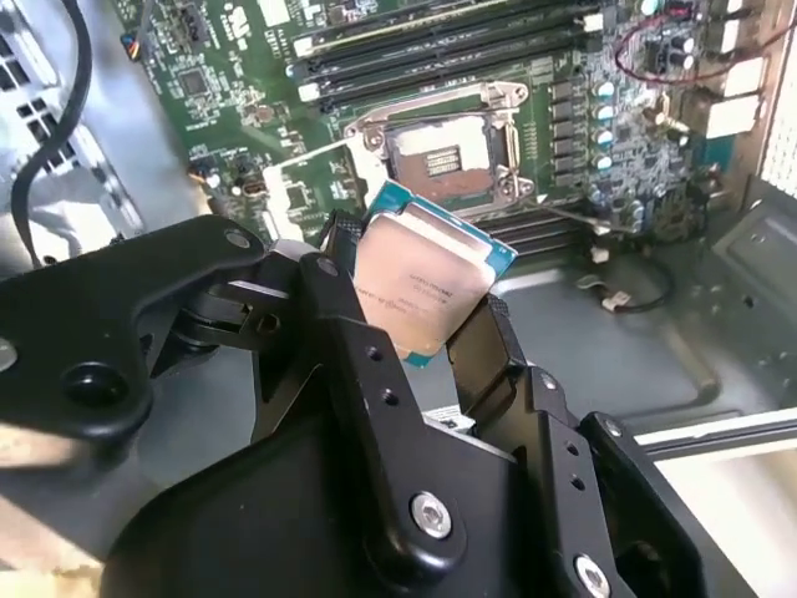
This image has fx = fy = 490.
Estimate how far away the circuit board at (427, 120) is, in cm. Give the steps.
Actual span ≈ 28.3 cm
Opposite edges: (169, 120), (674, 120)
Apparent span = 674 - 169 = 505 px
Distance from the camera = focal length · actual span / apparent span = 490 · 28.3 / 505 = 27.5 cm
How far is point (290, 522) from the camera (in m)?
0.061
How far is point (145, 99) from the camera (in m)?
0.276
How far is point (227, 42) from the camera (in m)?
0.248
